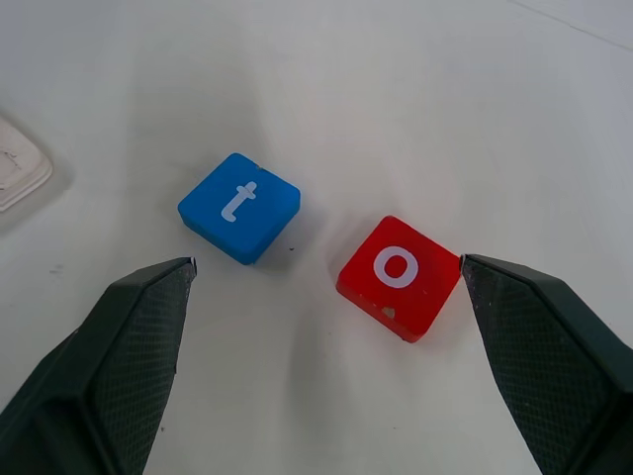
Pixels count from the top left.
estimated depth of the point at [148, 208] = 14.7 centimetres
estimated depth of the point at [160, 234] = 14.3 centimetres
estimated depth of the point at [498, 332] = 8.4 centimetres
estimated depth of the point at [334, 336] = 12.9 centimetres
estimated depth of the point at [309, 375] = 12.3 centimetres
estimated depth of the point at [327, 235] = 14.7 centimetres
